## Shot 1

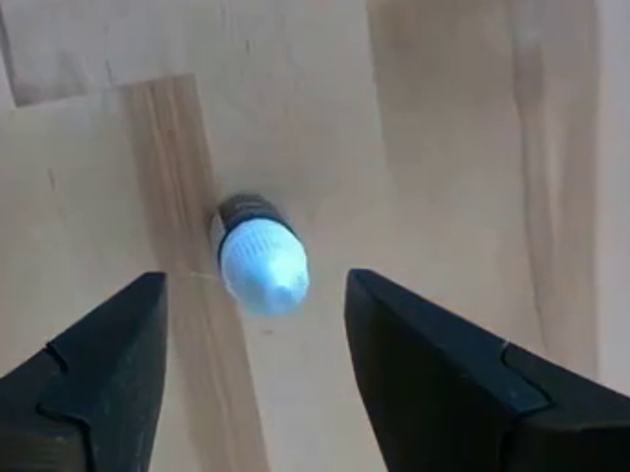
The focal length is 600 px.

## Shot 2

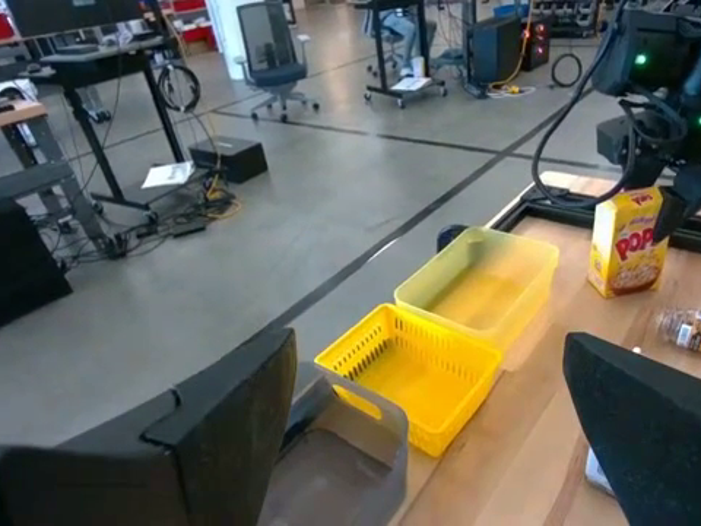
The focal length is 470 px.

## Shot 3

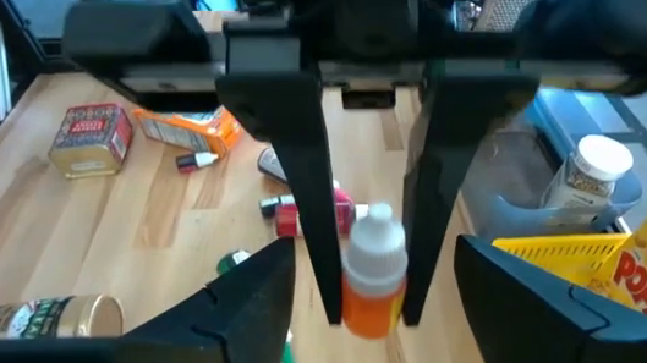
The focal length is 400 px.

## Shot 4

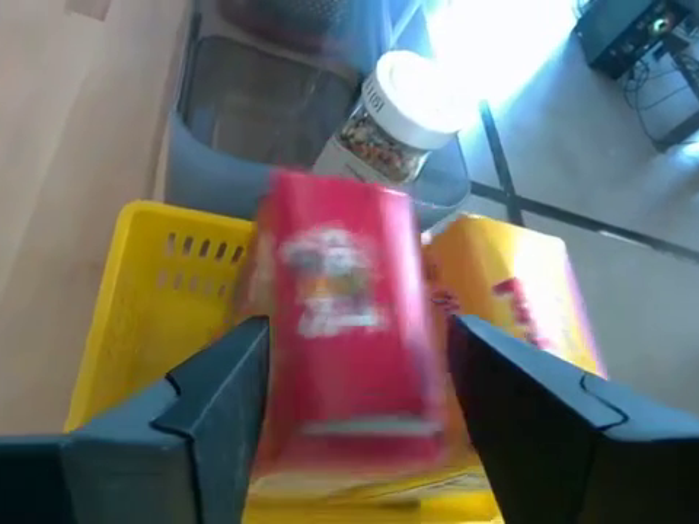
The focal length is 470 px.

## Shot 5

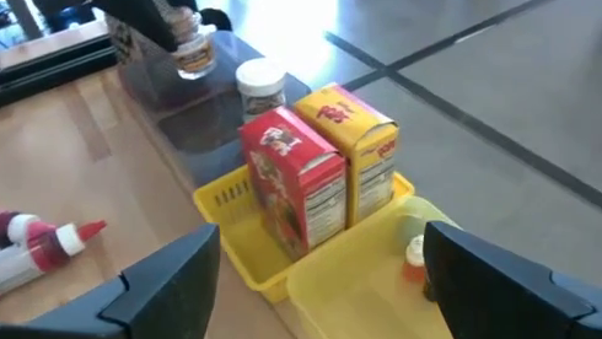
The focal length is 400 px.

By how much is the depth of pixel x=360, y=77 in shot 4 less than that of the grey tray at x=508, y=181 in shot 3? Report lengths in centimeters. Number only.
10.2

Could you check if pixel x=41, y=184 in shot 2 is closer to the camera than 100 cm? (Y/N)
N

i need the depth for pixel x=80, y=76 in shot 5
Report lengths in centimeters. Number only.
58.9

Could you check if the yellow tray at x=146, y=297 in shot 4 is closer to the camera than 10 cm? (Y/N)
N

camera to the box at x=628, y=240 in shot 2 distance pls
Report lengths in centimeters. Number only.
51.4

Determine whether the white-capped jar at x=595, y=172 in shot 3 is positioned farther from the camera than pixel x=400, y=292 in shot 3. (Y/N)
Y

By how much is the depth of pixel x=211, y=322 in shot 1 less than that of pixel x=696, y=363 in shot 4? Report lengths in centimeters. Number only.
173.5

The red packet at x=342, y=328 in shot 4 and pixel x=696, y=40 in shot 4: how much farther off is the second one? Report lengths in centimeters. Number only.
274.9

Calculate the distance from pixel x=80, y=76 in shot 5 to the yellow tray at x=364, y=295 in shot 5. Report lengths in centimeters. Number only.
52.5

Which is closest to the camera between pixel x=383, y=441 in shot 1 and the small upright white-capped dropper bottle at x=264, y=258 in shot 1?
pixel x=383, y=441 in shot 1

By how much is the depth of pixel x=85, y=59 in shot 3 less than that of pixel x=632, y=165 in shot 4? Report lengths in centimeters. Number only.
241.5

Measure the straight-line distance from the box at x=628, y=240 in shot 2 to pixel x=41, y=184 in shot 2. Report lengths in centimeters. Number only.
261.7

